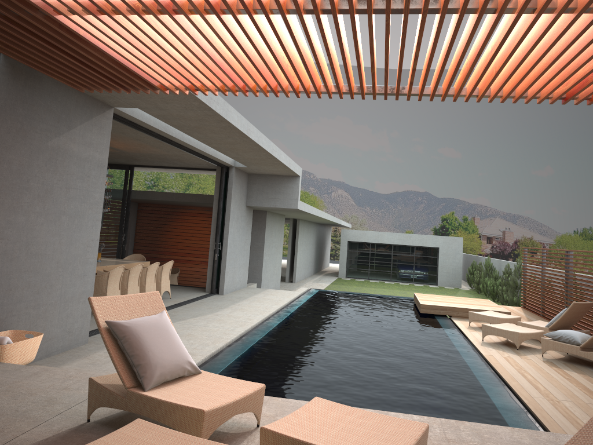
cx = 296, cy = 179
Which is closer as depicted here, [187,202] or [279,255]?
[187,202]

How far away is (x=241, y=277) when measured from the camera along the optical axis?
14.5 metres

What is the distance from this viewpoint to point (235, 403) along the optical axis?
3.33 metres

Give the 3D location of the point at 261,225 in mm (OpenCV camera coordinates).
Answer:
(-1176, 1548, 17171)

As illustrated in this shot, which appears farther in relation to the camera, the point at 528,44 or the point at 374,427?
the point at 528,44

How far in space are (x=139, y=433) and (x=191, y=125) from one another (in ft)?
19.7

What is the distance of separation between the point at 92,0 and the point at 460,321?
1027 centimetres

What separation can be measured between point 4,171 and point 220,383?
329cm

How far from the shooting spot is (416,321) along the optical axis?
10851 millimetres

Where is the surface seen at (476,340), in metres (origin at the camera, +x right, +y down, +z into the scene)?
(3.23, 2.88, 9.18)

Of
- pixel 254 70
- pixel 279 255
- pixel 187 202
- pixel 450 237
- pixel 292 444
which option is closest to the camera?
pixel 292 444

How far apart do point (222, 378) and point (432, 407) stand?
2.63 meters

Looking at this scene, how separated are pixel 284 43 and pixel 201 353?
4.62 metres

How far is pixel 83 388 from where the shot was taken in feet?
13.7

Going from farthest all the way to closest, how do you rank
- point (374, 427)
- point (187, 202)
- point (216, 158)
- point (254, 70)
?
point (187, 202)
point (216, 158)
point (254, 70)
point (374, 427)

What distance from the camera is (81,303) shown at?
6730 mm

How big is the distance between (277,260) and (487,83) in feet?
50.8

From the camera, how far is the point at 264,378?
593cm

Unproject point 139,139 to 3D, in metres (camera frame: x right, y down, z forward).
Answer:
(-3.04, -0.78, 9.93)

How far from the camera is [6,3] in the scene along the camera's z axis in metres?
3.46

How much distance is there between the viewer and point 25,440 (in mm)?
3145

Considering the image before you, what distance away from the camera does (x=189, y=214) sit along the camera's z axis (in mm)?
17977

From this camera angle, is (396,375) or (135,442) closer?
(135,442)
